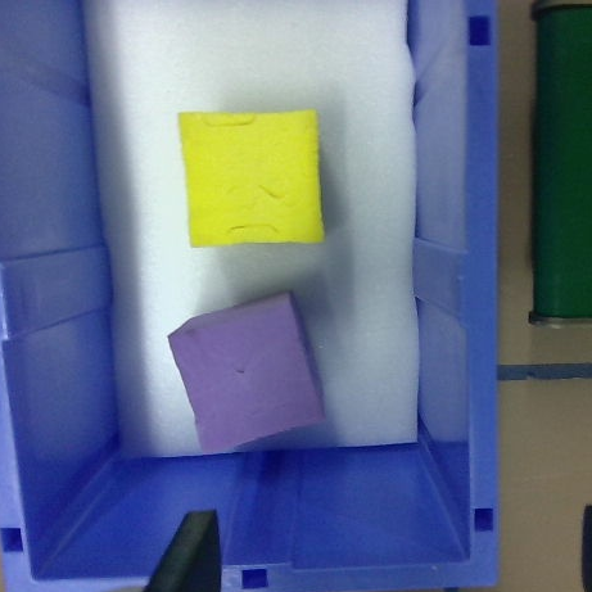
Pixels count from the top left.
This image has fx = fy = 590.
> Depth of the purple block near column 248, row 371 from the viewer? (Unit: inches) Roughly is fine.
11 inches.
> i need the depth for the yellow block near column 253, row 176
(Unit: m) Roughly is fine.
It's about 0.26 metres away.
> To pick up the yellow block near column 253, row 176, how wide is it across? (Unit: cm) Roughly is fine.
6 centimetres, roughly.
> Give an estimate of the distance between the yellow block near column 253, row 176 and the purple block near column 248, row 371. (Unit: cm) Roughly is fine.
About 9 centimetres, straight-line.
